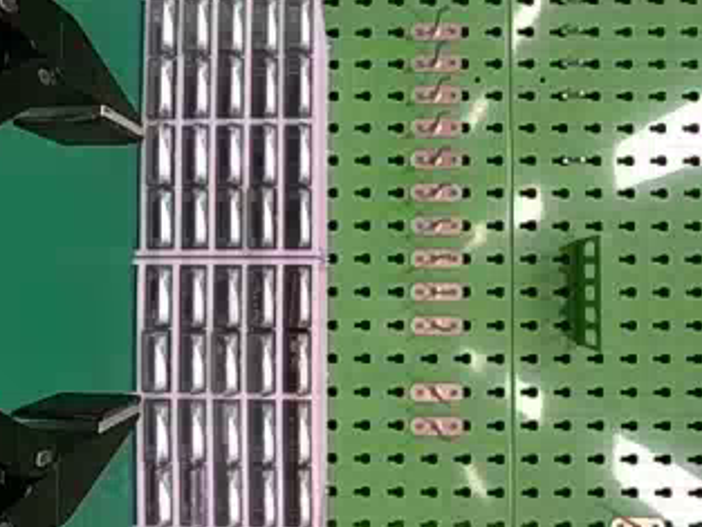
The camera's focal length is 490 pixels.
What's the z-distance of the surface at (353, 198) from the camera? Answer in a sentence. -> The distance between the lens and the surface at (353, 198) is 73.4 centimetres.
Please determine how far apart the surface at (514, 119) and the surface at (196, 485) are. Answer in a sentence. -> Measured in 3D, the distance from the surface at (514, 119) to the surface at (196, 485) is 66.7 centimetres.
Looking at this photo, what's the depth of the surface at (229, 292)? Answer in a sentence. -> Seen from the camera, the surface at (229, 292) lies at a depth of 57.5 centimetres.
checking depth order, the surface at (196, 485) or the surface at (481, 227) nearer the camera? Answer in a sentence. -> The nearer to the camera, of the surface at (196, 485) and the surface at (481, 227), is the surface at (196, 485).
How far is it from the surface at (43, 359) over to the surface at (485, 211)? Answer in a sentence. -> The Euclidean distance from the surface at (43, 359) to the surface at (485, 211) measures 58.6 centimetres.
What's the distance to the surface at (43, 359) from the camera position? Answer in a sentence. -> The surface at (43, 359) sits 43.9 centimetres from the camera.
